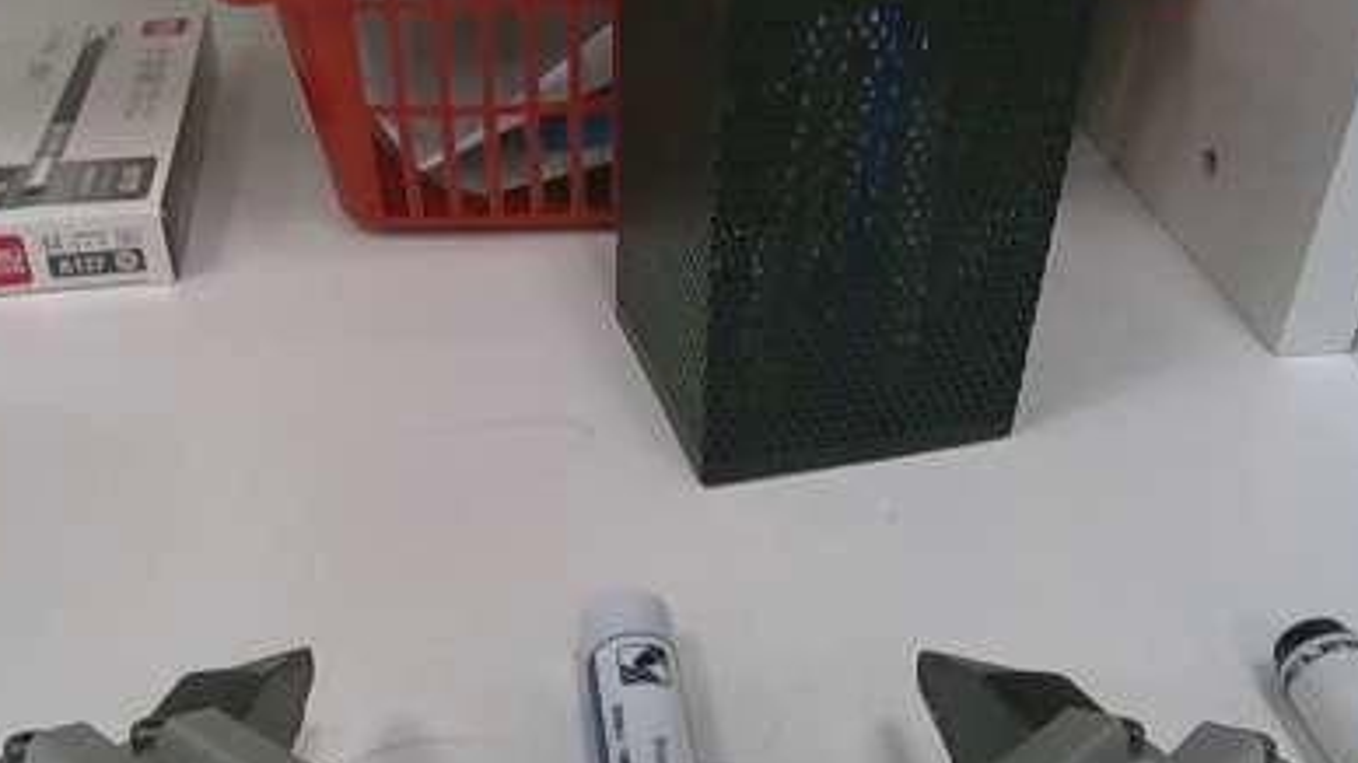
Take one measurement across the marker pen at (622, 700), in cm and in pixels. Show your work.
True size ≈ 1.6 cm
Edges: (585, 706), (685, 692)
Size in the image = √((685 - 585)² + (706 - 692)²) = 101 px
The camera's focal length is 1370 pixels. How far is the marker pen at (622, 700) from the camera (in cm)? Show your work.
Distance = focal length · true size / size in the image = 1370 · 1.6 / 101 = 21.7 cm
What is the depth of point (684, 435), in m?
0.289
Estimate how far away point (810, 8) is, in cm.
22.9
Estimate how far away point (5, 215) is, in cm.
34.4
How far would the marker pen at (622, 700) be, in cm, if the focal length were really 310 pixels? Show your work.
Distance = focal length · true size / size in the image = 310 · 1.6 / 101 = 4.9 cm
